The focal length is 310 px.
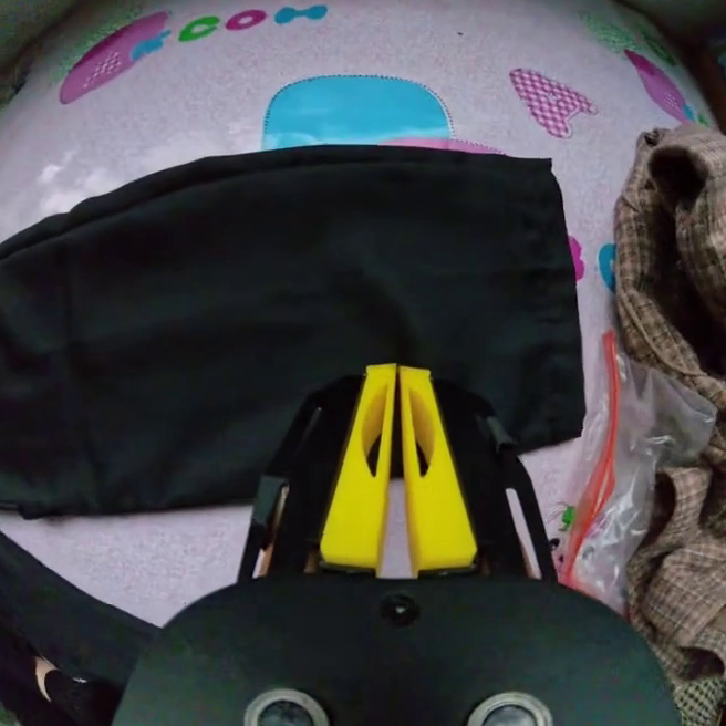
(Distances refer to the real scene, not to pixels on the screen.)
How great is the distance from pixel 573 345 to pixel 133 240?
314 millimetres

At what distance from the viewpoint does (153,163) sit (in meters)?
0.177

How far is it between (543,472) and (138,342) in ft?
0.974

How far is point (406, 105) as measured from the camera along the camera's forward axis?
7.24 inches

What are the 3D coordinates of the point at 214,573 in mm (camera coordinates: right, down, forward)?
(-115, 154, 186)

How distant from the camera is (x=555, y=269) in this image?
0.623 feet

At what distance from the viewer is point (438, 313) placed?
0.185 metres

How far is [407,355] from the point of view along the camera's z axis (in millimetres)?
186

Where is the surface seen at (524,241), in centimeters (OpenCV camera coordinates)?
(11.1, -8.6, 18.9)

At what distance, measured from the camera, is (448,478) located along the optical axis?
7.1 cm

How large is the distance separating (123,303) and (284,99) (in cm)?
18.4

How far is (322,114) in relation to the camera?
18.1 centimetres

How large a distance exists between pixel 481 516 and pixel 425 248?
0.165 m

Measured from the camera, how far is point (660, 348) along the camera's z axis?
0.142 meters

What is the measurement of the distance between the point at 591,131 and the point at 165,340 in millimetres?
393

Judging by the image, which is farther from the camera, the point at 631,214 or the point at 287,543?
the point at 631,214

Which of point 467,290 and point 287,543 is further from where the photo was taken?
point 467,290

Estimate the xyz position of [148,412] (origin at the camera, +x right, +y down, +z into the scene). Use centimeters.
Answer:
(-14.2, 3.1, 17.7)

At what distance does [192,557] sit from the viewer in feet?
0.611

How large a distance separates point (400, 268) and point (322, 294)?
0.050m
